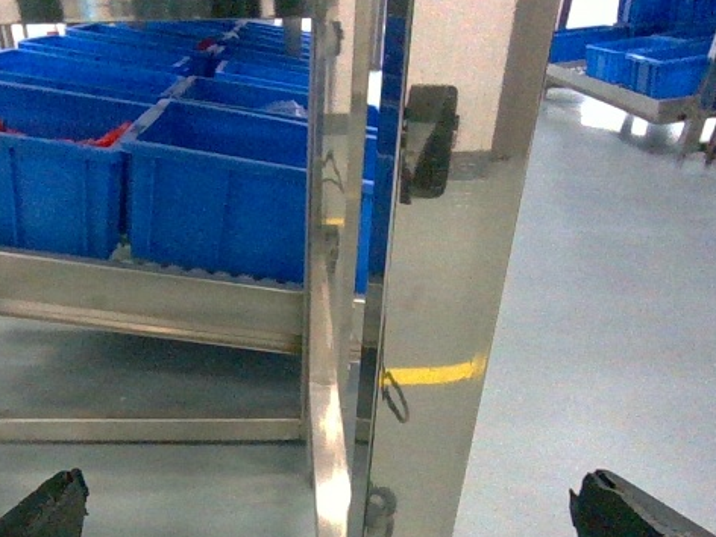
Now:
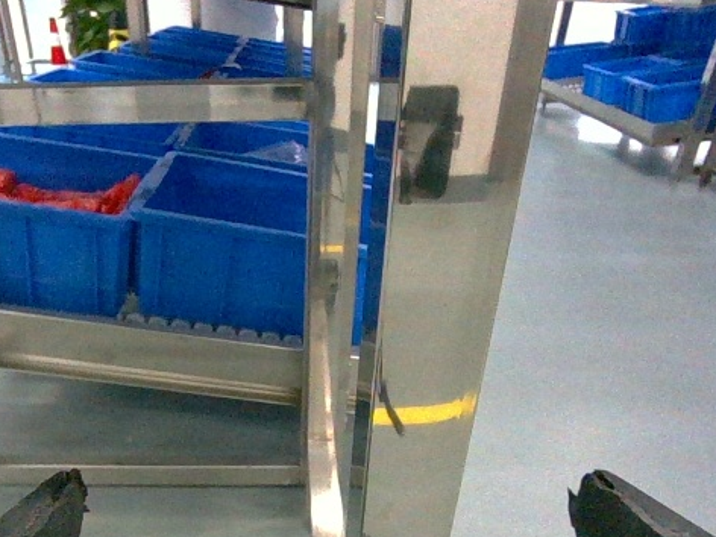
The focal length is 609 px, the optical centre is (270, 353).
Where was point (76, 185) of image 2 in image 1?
[66, 133]
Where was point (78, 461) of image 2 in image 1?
[66, 416]
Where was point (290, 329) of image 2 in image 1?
[290, 276]
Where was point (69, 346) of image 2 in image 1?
[56, 290]
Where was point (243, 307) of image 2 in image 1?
[241, 251]
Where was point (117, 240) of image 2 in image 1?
[107, 175]
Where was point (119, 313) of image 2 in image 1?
[110, 256]
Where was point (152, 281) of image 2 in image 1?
[144, 221]
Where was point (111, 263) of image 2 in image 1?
[101, 201]
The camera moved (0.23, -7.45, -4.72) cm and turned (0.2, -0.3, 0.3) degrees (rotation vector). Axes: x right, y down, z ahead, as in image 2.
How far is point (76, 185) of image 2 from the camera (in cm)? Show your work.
Same point in image 1: (66, 133)
Lens distortion: small
Without the rotation = (66, 133) rotated by (-0.2, 0.3, -0.3) degrees = (69, 137)
Disparity in y = 137 - 185 = -48 px
Pixels from centre = 137 - 353 = -216 px
Depth = (focal length * move down - pixels from centre * move ahead) / disparity = (609 * (-7.45) - (-216) * (-4.72)) / (-48) = (-4537.05 - 1019.52) / (-48) = -5556.57 / (-48) = 115.8 cm
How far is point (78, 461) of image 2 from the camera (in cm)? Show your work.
Same point in image 1: (66, 416)
Lens distortion: small
Without the rotation = (66, 416) rotated by (-0.2, 0.3, -0.3) degrees = (70, 419)
Disparity in y = 419 - 461 = -42 px
Pixels from centre = 419 - 353 = 66 px
Depth = (focal length * move down - pixels from centre * move ahead) / disparity = (609 * (-7.45) - 66 * (-4.72)) / (-42) = (-4537.05 - (-311.52)) / (-42) = -4225.53 / (-42) = 100.6 cm
